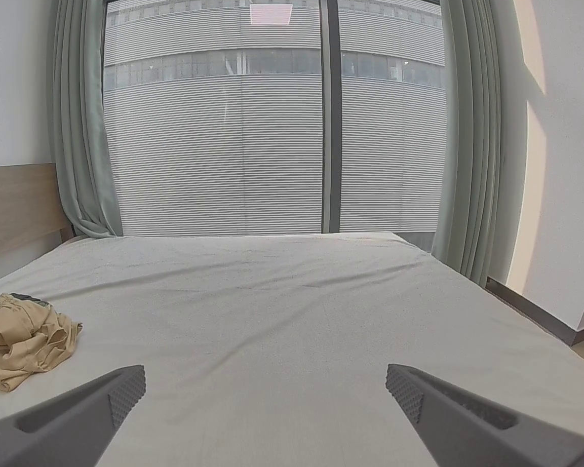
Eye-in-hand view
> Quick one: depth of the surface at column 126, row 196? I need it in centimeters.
141.7
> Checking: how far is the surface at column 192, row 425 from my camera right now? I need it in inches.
13.3
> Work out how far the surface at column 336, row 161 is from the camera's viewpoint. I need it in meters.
1.450
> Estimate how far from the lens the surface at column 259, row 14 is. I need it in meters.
1.304
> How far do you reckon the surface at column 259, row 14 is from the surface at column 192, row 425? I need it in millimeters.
1897
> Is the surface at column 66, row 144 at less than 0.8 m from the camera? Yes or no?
no
